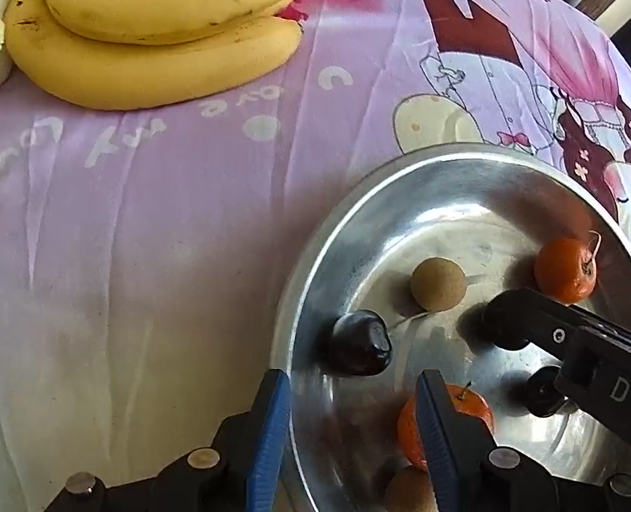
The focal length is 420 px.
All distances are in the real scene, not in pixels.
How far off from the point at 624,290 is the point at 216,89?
0.886ft

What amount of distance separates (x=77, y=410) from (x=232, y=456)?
4.37 inches

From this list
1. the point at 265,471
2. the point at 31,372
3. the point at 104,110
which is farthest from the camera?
the point at 104,110

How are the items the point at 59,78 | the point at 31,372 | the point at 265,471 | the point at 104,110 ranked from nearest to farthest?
the point at 265,471 → the point at 31,372 → the point at 59,78 → the point at 104,110

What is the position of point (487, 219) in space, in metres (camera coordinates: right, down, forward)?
(0.096, -0.021, 0.217)

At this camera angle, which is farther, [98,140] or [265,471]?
[98,140]

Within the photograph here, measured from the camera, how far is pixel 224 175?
0.193m

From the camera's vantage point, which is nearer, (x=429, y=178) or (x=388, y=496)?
(x=388, y=496)

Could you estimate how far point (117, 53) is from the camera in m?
0.174

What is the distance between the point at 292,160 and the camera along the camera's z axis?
0.655 feet

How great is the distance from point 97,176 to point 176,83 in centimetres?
6.2

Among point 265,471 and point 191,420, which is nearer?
point 265,471

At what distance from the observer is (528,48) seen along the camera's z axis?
291 millimetres

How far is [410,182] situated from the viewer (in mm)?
184

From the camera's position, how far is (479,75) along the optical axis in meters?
0.260

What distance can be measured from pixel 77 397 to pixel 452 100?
265 mm

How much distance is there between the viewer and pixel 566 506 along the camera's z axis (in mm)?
59

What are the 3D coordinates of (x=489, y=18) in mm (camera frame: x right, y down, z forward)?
(145, -209, 293)

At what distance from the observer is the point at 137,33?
0.534 feet

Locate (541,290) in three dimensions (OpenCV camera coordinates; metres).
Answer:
(0.126, 0.019, 0.206)

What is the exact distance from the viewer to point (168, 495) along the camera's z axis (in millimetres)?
65

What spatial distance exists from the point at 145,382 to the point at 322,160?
0.133 meters

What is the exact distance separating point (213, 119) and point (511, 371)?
0.205 metres
